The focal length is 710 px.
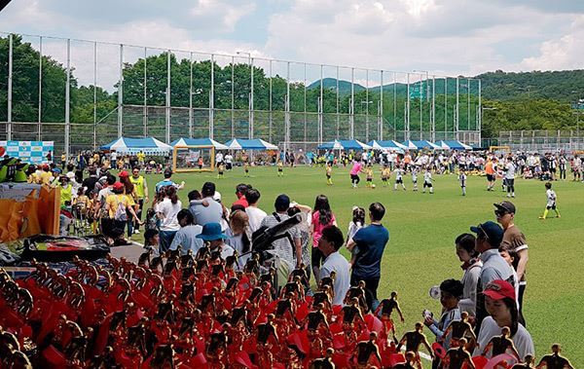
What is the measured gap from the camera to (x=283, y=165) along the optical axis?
6619 centimetres

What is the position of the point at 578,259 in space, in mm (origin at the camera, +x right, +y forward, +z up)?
(5847, 14383, -1529)

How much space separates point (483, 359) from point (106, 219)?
1064 cm

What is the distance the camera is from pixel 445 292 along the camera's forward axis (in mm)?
6234

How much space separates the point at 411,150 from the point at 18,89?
39936 mm

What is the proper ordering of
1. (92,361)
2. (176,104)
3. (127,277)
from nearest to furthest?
1. (92,361)
2. (127,277)
3. (176,104)

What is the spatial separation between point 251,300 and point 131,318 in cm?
81

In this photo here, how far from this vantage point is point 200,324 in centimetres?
439

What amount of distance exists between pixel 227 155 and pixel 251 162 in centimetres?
873

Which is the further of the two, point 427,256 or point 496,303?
point 427,256

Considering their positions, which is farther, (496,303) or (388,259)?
(388,259)

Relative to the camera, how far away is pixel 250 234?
922 centimetres

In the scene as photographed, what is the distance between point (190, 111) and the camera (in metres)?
65.5

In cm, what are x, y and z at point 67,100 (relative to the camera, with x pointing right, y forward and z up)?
(-1801, 5659, 672)

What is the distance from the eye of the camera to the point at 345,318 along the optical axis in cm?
436

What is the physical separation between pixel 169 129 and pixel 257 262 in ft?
193

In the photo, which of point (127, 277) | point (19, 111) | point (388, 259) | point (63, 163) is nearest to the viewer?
point (127, 277)

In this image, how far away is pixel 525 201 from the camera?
2866 centimetres

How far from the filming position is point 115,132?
199 feet

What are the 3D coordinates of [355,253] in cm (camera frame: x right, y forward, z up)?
(78, 860, -84)

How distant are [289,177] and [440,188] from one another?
11342 millimetres

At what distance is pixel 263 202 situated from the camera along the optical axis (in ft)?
85.4
